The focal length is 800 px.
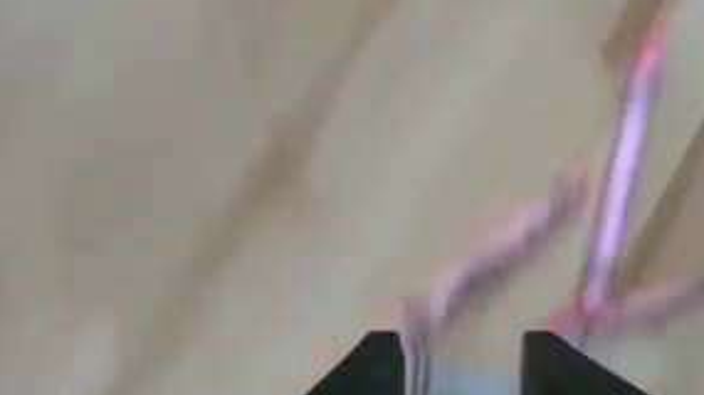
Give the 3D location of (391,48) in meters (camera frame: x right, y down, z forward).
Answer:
(0.011, -0.040, 0.216)

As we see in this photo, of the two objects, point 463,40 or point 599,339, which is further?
point 599,339

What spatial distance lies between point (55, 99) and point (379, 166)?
84mm

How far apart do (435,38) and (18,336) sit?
0.130 meters

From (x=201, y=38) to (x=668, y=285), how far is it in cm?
19.0

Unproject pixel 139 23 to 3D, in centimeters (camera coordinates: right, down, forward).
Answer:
(-4.7, -3.9, 18.4)

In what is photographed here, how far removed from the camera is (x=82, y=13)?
0.178m

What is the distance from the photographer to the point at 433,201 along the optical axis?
230mm

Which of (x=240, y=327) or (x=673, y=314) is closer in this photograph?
(x=240, y=327)

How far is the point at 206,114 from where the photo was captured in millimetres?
194

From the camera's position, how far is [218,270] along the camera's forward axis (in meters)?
0.201

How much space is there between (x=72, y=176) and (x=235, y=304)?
0.167ft

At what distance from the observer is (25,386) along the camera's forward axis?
182 millimetres

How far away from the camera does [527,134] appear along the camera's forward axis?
0.797 feet

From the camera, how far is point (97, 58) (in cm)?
18.1

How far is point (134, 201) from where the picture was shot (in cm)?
18.9

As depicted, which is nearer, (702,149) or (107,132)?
(107,132)

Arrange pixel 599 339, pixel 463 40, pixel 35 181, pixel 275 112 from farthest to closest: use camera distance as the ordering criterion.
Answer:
pixel 599 339
pixel 463 40
pixel 275 112
pixel 35 181

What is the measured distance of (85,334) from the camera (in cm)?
18.7

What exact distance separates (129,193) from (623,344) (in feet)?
0.593

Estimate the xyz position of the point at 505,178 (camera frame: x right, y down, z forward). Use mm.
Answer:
(47, -6, 241)

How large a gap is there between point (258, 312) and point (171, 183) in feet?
0.133

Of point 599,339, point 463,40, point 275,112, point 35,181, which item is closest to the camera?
point 35,181
